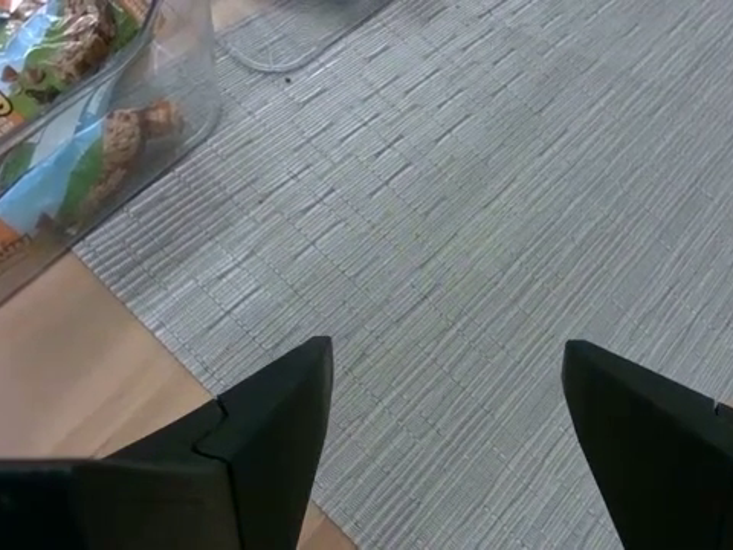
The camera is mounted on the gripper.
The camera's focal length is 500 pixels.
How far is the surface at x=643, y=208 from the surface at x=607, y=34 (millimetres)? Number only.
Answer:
150
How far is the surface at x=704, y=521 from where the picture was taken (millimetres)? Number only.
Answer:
61
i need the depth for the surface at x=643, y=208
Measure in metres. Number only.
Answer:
0.310
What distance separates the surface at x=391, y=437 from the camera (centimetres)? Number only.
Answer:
25.3
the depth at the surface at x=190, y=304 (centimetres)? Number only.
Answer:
26.9
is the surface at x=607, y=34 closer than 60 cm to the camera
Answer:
yes
